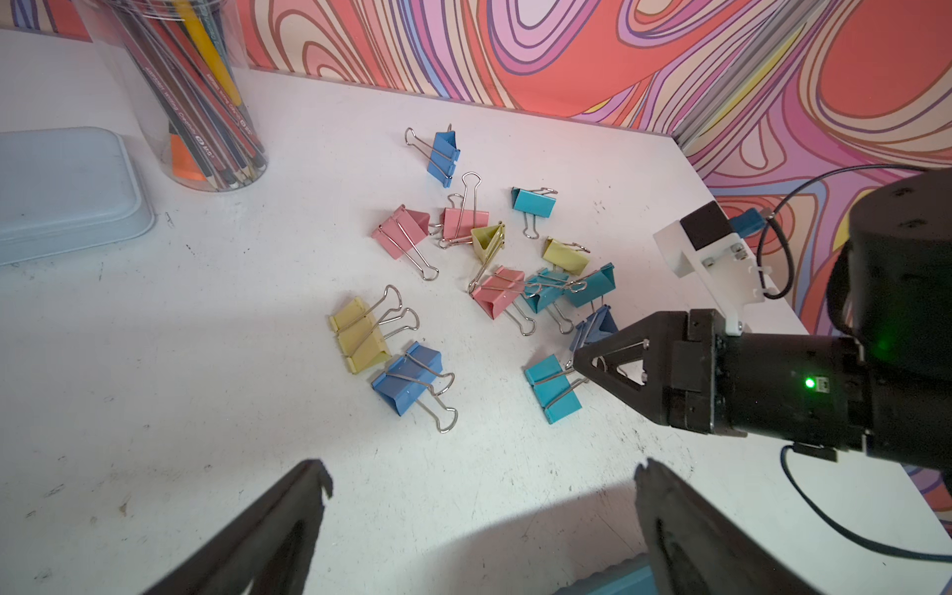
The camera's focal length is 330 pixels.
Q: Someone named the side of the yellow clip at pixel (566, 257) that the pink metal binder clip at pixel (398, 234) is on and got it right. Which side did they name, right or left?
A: left
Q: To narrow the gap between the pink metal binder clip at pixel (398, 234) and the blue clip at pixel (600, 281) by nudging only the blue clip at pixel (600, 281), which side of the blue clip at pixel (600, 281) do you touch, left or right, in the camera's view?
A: right
